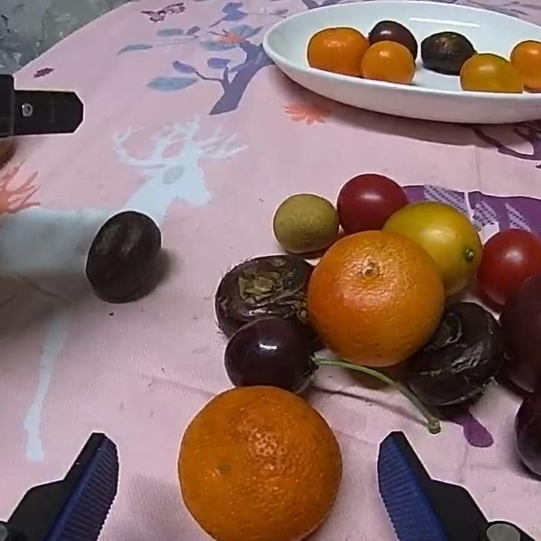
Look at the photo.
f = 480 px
If this photo were flipped vertically, top to bottom, would the dark wrinkled fruit at (124, 255) be on the right or left side of the large orange at (257, 456)?
Answer: left
If a flashlight at the dark wrinkled fruit at (124, 255) were aimed straight at the large orange at (257, 456), which way across the photo would its beam point, right or left?
Answer: right
If both were identical tools, which would look smaller to this wrist camera, the dark wrinkled fruit at (124, 255) or the large orange at (257, 456)?
Answer: the dark wrinkled fruit
Does reaching the dark wrinkled fruit at (124, 255) with the camera take a longer move than reaching the large orange at (257, 456)?
Answer: yes
